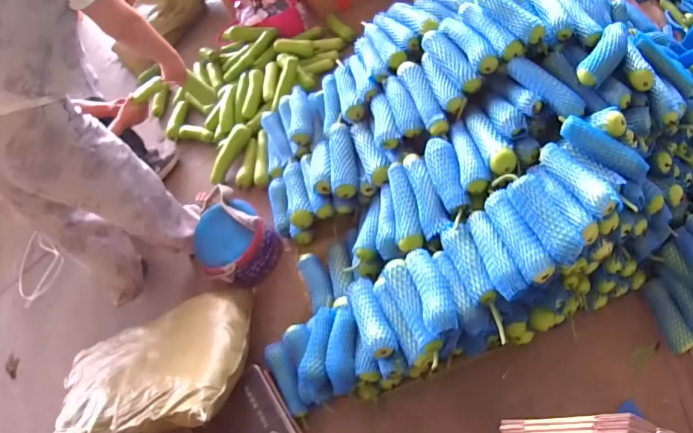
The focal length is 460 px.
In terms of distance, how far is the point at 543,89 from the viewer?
1.032m

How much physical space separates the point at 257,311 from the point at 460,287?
0.678m

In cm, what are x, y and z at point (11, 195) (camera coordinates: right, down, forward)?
(-87.8, -8.0, 96.6)

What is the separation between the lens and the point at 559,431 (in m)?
0.681

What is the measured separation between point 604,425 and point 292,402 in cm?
88.6

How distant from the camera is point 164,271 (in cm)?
155.4

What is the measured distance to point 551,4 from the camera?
1077mm

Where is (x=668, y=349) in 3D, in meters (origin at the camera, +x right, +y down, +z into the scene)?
(0.879, 0.348, 0.992)

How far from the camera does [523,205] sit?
0.966 m

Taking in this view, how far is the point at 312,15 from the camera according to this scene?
190.3 centimetres

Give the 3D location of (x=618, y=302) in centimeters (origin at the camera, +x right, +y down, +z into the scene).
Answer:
(75.2, 22.7, 109.7)

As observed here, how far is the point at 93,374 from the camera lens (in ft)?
4.143

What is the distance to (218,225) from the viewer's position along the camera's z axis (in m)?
1.421

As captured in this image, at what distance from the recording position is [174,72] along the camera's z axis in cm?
125.1
